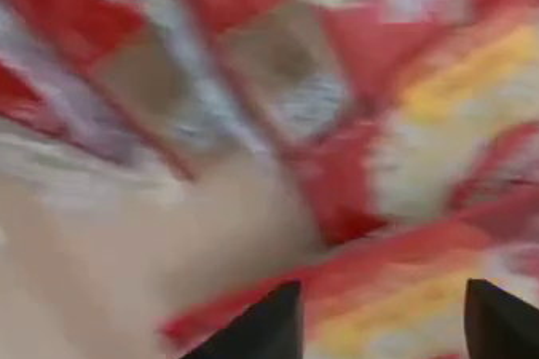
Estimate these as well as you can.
The off-center distance of the red popcorn bag at pixel (x=515, y=109) from the gripper centerline is 58 mm to the right.
